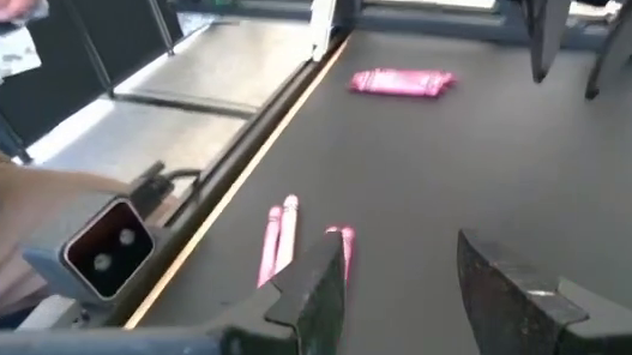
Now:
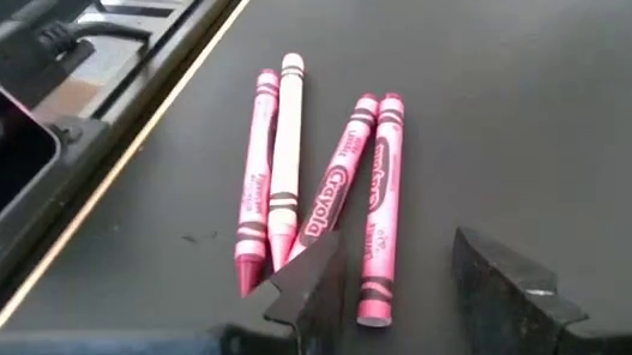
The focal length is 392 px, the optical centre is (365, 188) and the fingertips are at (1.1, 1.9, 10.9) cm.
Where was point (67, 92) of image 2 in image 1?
[157, 212]
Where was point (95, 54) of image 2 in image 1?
[173, 189]
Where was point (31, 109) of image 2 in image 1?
[141, 223]
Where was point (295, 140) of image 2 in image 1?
[290, 250]
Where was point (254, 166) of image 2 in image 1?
[266, 264]
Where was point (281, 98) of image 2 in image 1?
[282, 225]
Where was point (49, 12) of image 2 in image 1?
[158, 169]
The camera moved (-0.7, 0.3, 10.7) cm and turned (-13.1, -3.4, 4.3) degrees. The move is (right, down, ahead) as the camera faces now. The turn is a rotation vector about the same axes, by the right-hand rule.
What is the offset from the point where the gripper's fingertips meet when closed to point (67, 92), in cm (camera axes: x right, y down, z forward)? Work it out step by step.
Match in image 1: (157, 212)
Lens distortion: small
Without the rotation = (157, 212) rotated by (13.1, 3.4, -4.3) degrees = (184, 137)
Shift in x = 184 − 67 = 117 px
Pixels from centre = 184 − 365 = -181 px
Depth = (focal length × move right − pixels from centre × move ahead) / shift = (392 × (-0.7) − (-181) × 10.7) / 117 = (-274.4 − (-1936.7)) / 117 = 1662.3 / 117 = 14.2 cm
Right of the camera = (x − centre x) × depth / focal length = (67 − 365) × 14.2 / 392 = -10.8 cm
Down from the camera = (y − centre y) × depth / focal length = (92 − 188) × 14.2 / 392 = -3.5 cm
From the fingertips = (right, down, depth) − fingertips = (-10.8, -3.5, 14.2) − (1.1, 1.9, 10.9) = (-11.9, -5.4, 3.3) cm
If I closed now, would that point be between the fingertips? no
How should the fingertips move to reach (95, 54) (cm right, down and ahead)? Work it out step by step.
Match in image 1: (173, 189)
Lens distortion: small
Without the rotation = (173, 189) rotated by (13.1, 3.4, -4.3) degrees = (195, 113)
Shift in x = 195 − 95 = 100 px
Pixels from centre = 195 − 365 = -170 px
Depth = (focal length × move right − pixels from centre × move ahead) / shift = (392 × (-0.7) − (-170) × 10.7) / 100 = (-274.4 − (-1819)) / 100 = 1544.6 / 100 = 15.4 cm
Right of the camera ≈ -10.7 cm
Down from the camera ≈ -5.4 cm
From the fingertips = (right, down, depth) − fingertips = (-10.7, -5.4, 15.4) − (1.1, 1.9, 10.9) = (-11.8, -7.3, 4.5) cm
If I closed now, would that point be between the fingertips? no
